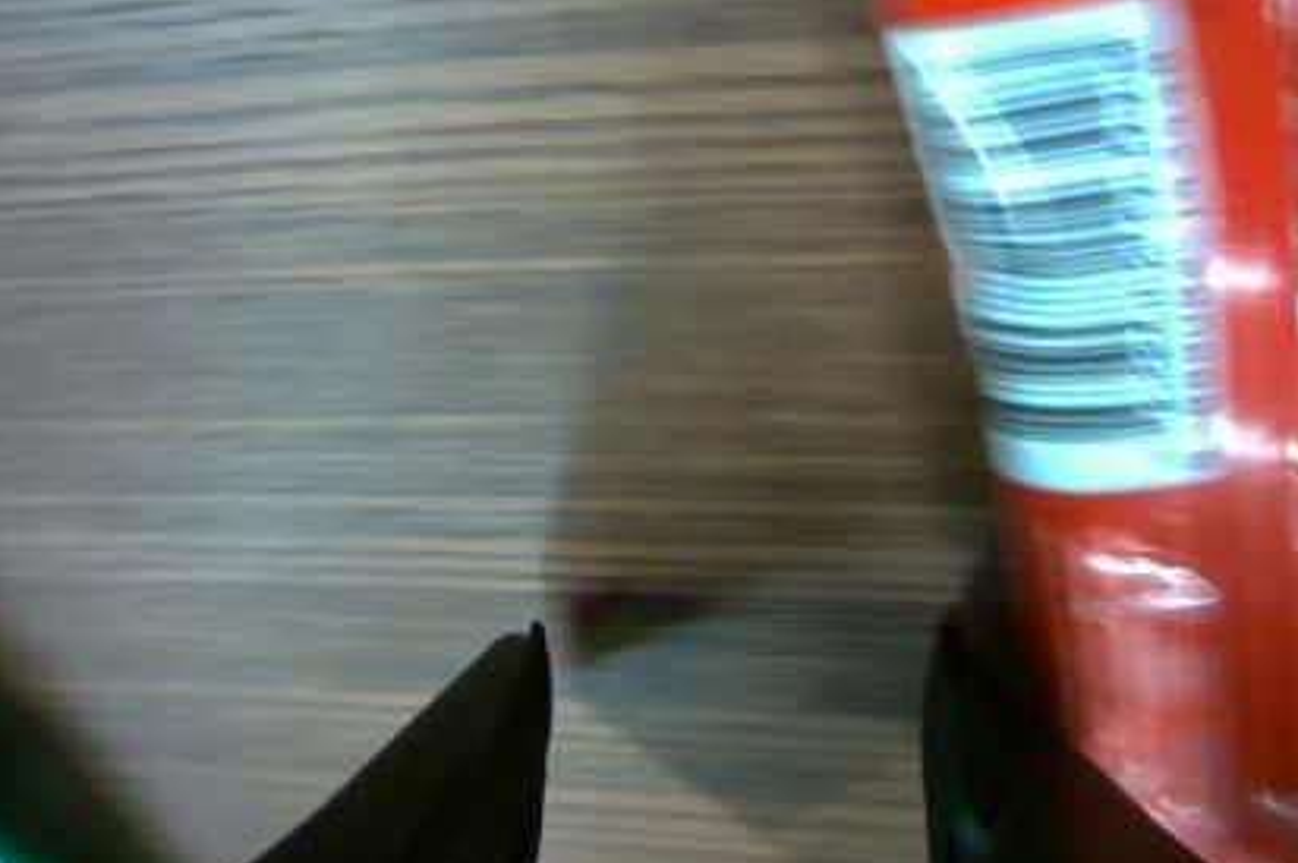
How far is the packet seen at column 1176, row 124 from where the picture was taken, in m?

0.065 metres

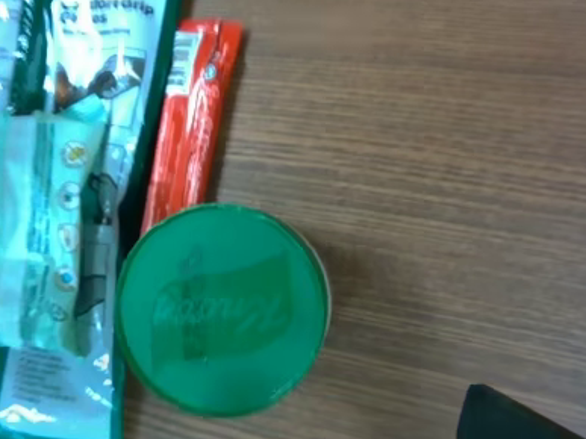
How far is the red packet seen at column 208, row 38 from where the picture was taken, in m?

0.237 metres

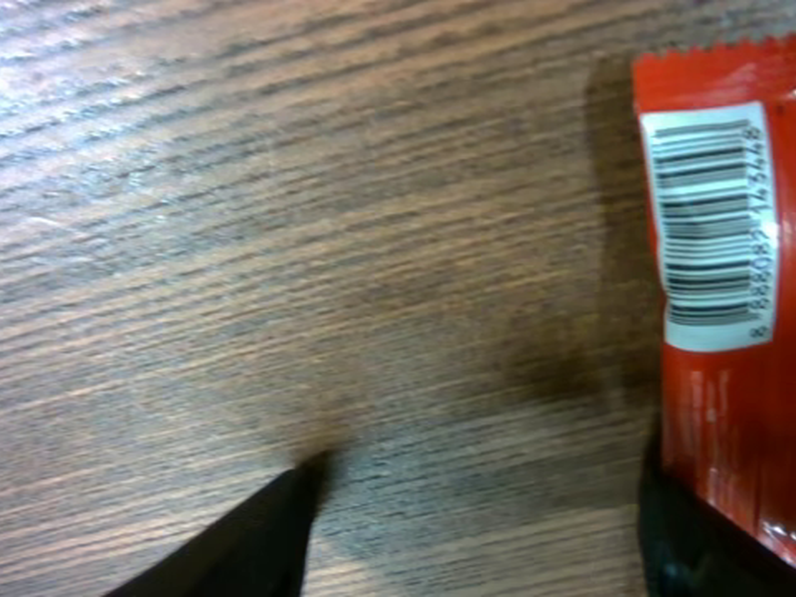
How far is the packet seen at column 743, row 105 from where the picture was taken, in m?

0.065 metres

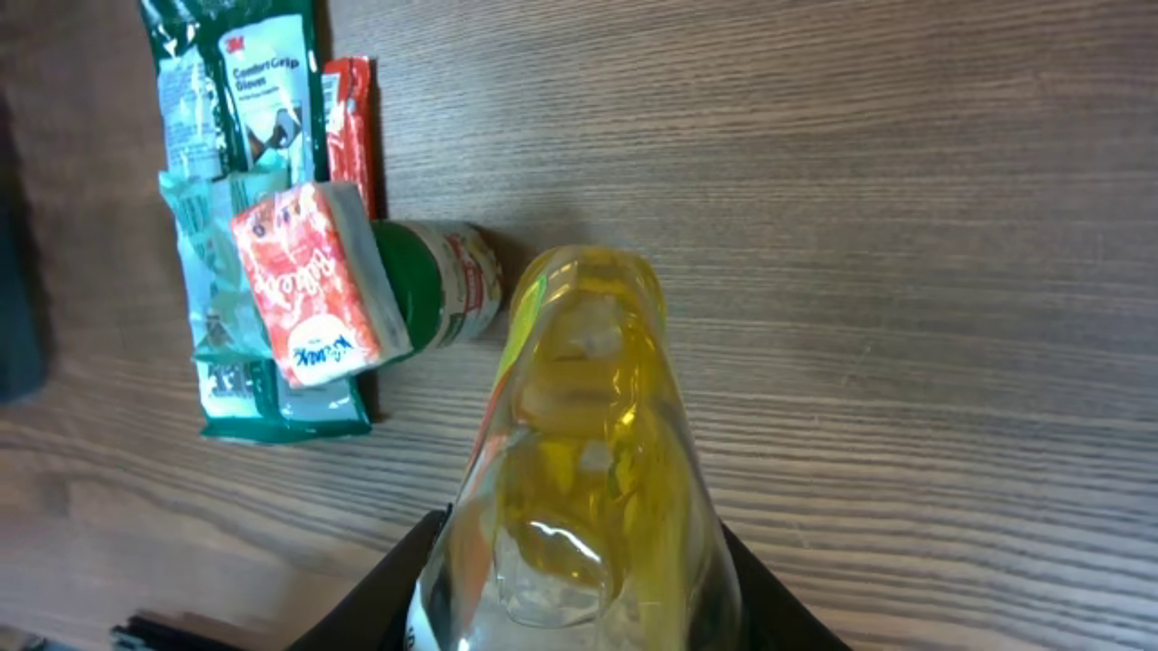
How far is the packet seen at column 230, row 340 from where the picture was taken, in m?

0.349 metres

